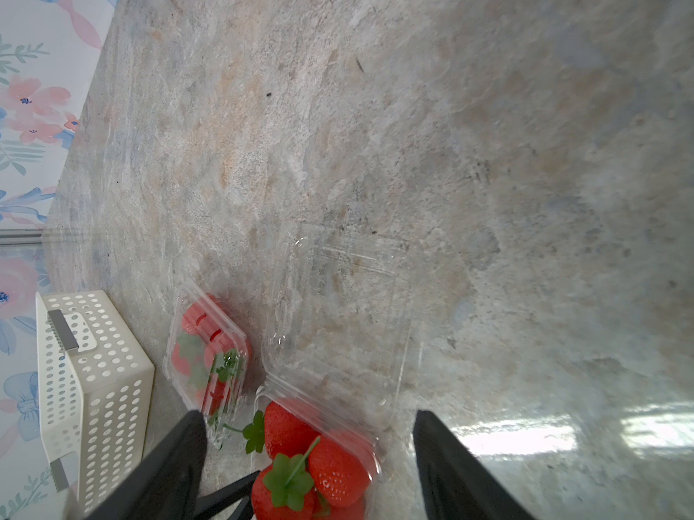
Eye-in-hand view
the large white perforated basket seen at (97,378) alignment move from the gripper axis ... 25.7 cm left, 18.2 cm down.
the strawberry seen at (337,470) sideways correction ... 1.3 cm right.
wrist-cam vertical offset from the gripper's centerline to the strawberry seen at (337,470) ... 9.8 cm down.
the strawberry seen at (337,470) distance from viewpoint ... 17.7 cm.
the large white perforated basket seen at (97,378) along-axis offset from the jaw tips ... 18.5 cm.
